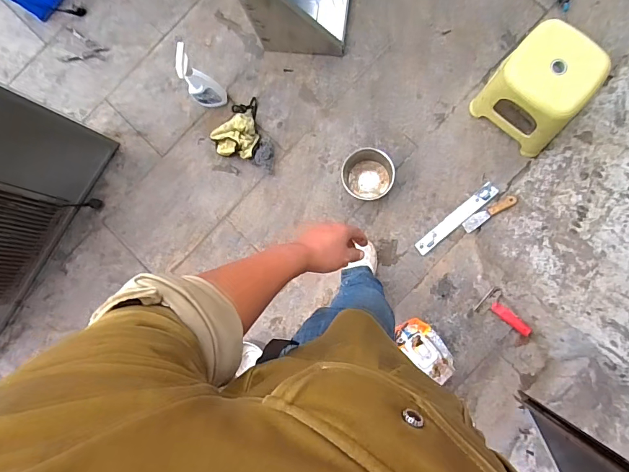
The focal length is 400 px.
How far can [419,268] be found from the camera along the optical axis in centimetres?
127.0

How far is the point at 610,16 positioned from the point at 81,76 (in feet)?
6.17

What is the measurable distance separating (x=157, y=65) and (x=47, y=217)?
639mm

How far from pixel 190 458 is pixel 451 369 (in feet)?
3.95

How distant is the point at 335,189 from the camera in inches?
52.42

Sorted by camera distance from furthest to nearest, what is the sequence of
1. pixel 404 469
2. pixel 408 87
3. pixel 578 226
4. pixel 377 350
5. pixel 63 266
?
pixel 63 266
pixel 408 87
pixel 578 226
pixel 377 350
pixel 404 469

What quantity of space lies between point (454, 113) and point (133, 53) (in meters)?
1.15

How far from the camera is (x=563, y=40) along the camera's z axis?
3.450ft

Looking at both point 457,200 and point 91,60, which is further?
point 91,60

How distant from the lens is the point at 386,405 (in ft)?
0.58

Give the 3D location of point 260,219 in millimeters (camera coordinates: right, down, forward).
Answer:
(-172, -54, 1350)

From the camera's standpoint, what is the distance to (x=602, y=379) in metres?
1.03

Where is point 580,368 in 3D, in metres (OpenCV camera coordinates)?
(0.739, 0.367, 1.065)

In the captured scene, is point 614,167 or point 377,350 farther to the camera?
point 614,167

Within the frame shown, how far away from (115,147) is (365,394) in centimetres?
149.6

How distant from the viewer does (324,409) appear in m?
0.17

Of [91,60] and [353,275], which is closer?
[353,275]

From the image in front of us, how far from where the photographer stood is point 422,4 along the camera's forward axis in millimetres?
1386

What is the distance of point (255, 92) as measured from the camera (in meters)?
1.42

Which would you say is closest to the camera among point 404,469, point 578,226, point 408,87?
point 404,469

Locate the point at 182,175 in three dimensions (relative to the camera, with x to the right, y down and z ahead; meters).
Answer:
(-0.443, -0.204, 1.413)

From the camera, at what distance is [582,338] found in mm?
1079

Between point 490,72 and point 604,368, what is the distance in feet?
3.21
